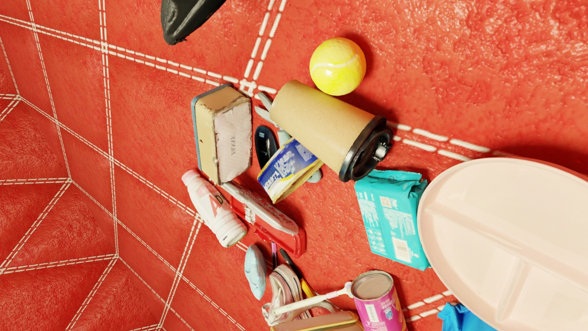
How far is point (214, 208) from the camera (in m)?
0.935
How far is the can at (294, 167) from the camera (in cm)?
61.8
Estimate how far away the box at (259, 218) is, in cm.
81.6
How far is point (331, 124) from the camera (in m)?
0.475
